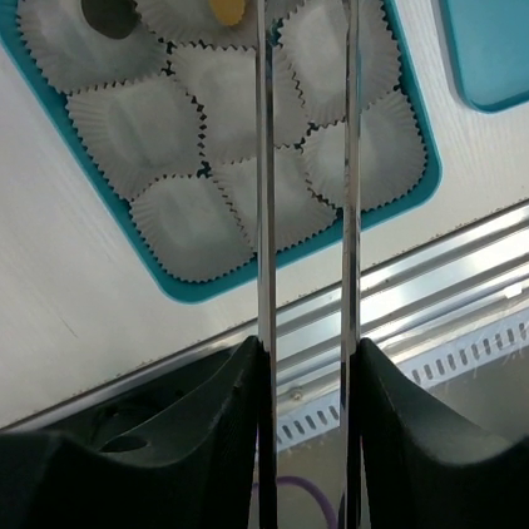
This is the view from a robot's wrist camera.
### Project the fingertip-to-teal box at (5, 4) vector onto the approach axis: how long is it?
0.169 m.

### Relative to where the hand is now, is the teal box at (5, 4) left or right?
Left.

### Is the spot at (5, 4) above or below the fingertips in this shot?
Above.

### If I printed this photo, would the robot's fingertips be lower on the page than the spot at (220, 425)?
No.

